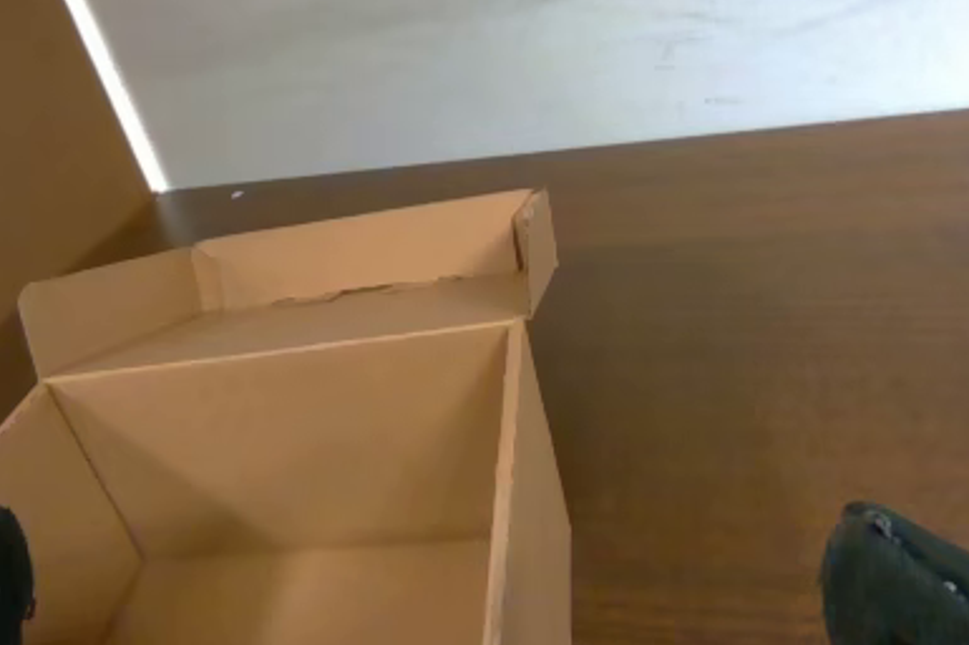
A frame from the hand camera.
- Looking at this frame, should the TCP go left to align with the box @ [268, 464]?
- yep
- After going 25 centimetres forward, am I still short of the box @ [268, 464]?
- nope
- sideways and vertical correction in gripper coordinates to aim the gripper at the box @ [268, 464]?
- left 6.5 centimetres; down 14.2 centimetres
